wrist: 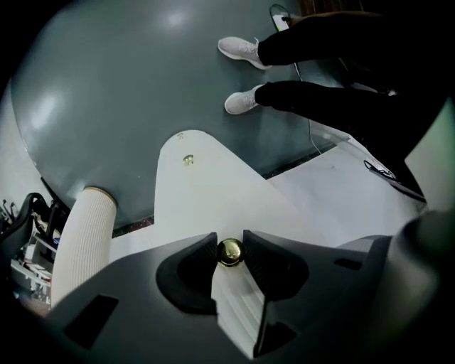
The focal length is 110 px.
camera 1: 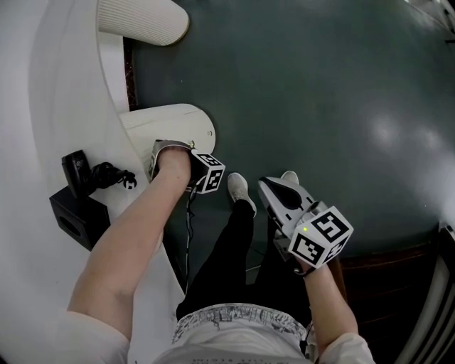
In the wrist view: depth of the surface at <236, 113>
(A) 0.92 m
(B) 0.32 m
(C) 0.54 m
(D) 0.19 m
(C)
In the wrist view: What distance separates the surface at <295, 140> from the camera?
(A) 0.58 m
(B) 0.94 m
(B)
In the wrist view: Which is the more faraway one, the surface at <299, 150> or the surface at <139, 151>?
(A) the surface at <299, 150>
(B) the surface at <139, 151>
(A)
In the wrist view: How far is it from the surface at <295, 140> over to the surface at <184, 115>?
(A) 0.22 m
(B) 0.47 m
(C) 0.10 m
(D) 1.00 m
(D)
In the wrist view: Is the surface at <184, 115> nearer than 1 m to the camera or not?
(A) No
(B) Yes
(B)
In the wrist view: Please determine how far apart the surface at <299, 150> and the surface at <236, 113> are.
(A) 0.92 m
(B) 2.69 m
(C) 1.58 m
(A)
